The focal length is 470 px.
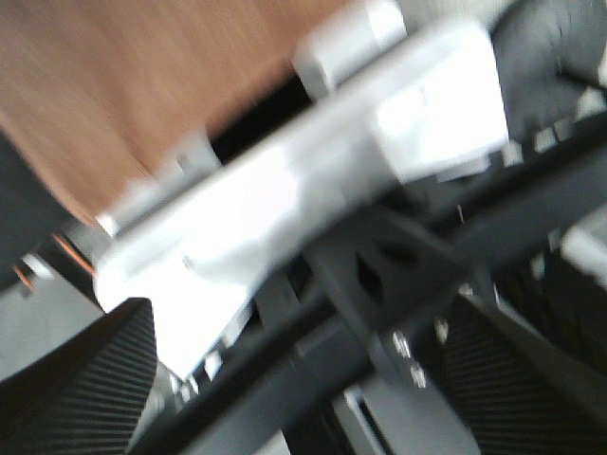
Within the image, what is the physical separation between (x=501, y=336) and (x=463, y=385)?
0.023 m

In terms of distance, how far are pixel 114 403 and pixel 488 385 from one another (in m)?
0.078

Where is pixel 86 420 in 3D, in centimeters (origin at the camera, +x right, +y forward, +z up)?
(-3.8, 8.4, -3.8)

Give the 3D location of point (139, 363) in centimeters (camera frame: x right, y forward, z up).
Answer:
(-3.7, 10.8, -3.6)

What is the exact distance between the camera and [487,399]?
10.1 centimetres

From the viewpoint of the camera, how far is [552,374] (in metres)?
0.082

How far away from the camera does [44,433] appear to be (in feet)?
0.228

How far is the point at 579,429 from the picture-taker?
2.74 inches

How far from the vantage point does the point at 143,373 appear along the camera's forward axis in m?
0.111

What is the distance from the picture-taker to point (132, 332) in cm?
10.3

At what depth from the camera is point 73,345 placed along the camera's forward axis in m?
0.091

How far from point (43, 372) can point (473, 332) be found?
3.41 inches

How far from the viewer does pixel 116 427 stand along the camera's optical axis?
0.319 feet

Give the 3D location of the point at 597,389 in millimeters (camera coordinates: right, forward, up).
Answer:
(48, 77, -30)

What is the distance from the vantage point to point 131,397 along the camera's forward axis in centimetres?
10.4
